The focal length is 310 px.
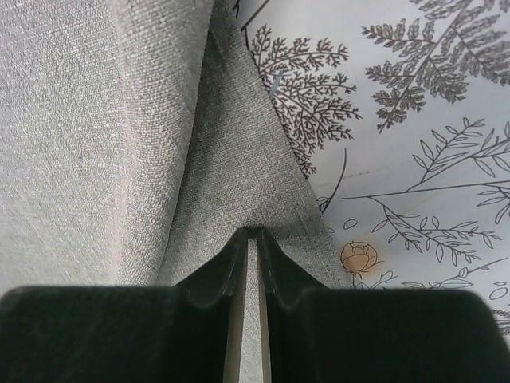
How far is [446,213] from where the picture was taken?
0.119 metres

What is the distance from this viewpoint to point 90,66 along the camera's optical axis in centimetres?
12.7

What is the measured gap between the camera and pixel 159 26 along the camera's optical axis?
9.6cm

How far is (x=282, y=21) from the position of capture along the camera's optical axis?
0.324ft

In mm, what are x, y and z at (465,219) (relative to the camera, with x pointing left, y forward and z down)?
(-80, 118, 9)

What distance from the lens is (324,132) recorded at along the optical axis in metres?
0.115

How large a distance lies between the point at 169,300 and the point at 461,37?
10.3 cm

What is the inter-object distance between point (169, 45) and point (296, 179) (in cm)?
6.7

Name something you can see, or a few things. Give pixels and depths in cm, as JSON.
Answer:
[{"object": "cloth", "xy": [240, 160], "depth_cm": 13.0}]

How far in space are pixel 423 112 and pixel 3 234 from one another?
269 millimetres

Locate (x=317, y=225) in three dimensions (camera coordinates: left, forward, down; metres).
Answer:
(-0.027, 0.139, 0.013)

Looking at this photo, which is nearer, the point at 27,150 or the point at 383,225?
the point at 383,225

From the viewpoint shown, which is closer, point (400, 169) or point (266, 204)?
point (400, 169)

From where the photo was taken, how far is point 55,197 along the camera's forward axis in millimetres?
181

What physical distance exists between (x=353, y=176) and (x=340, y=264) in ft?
0.157

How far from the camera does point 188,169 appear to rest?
5.53 inches

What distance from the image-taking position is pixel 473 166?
107 millimetres

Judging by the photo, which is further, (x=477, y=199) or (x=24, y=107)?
(x=24, y=107)
